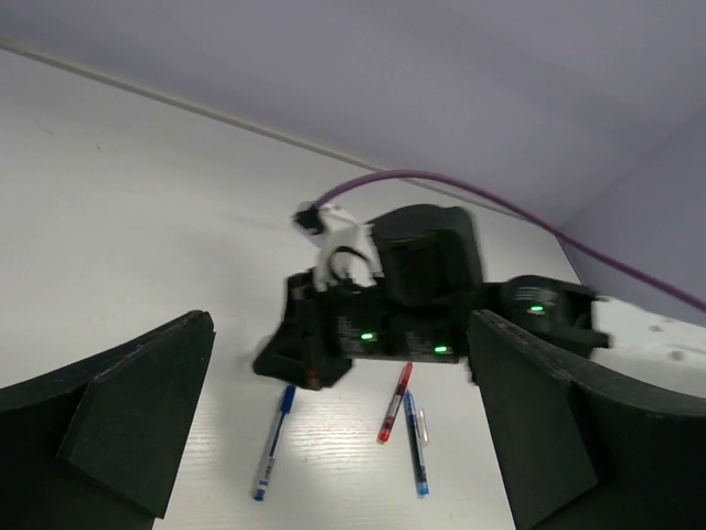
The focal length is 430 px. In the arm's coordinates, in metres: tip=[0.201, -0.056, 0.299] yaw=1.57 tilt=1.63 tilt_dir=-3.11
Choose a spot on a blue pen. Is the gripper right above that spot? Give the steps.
Blue pen: at (288, 396)
Spot straight below the gripper: (182, 516)
Error right in the picture ≈ 0.074 m
Error up in the picture ≈ 0.116 m
Picture right, in the arm's axes = (cos(yaw), sin(yaw)) = (cos(1.57), sin(1.57)) = (0.001, 1.000)
Picture up, in the arm's axes = (-sin(yaw), cos(yaw)) = (-1.000, 0.001)
Move = error right * picture right + error up * picture up = 0.074 * (0.001, 1.000) + 0.116 * (-1.000, 0.001) = (-0.116, 0.074) m
Goal = tip + move = (0.201, -0.056) + (-0.116, 0.074) = (0.085, 0.018) m
Length of the move = sqrt((-0.116)^2 + 0.074^2) = 0.138 m
Lined up (within 0.02 m)? 0.138 >= 0.02, so no
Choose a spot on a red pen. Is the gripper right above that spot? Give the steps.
Red pen: at (395, 402)
Spot straight below the gripper: (182, 516)
Error right in the picture ≈ 0.205 m
Error up in the picture ≈ 0.139 m
Picture right, in the arm's axes = (cos(yaw), sin(yaw)) = (cos(1.57), sin(1.57)) = (0.001, 1.000)
Picture up, in the arm's axes = (-sin(yaw), cos(yaw)) = (-1.000, 0.001)
Move = error right * picture right + error up * picture up = 0.205 * (0.001, 1.000) + 0.139 * (-1.000, 0.001) = (-0.139, 0.205) m
Goal = tip + move = (0.201, -0.056) + (-0.139, 0.205) = (0.062, 0.149) m
Length of the move = sqrt((-0.139)^2 + 0.205^2) = 0.248 m
Lined up (within 0.02 m)? 0.248 >= 0.02, so no
